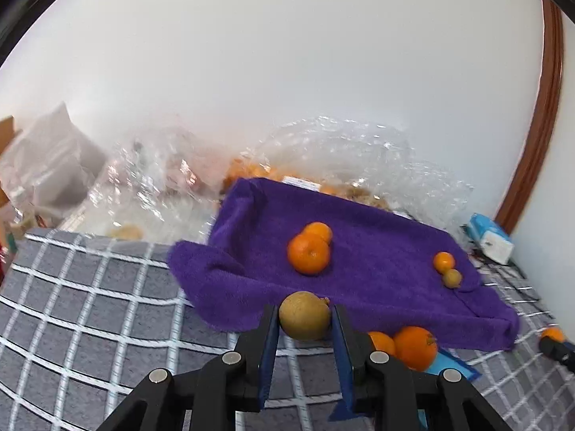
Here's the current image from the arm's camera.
Input: Seen by the camera, which item is not farther right, the round orange seen at x=417, y=348 or the yellow-green fruit seen at x=304, y=314?
Options: the yellow-green fruit | the round orange
Output: the yellow-green fruit
Input: If you average the pixel positions of the small orange fruit seen at x=315, y=227 and the round orange seen at x=417, y=348, is the result to the left or right of the round orange seen at x=417, y=348?
Options: left | right
Output: left
Input: To reach the purple towel seen at x=382, y=273 from the image centre, should the gripper move towards or away from the image's right edge?
Options: away from | towards
Output: towards
Input: Subtracting the camera distance of the yellow-green fruit seen at x=304, y=314 from that of the round orange seen at x=417, y=348, is the result positive or negative?
Options: negative | positive
Output: positive
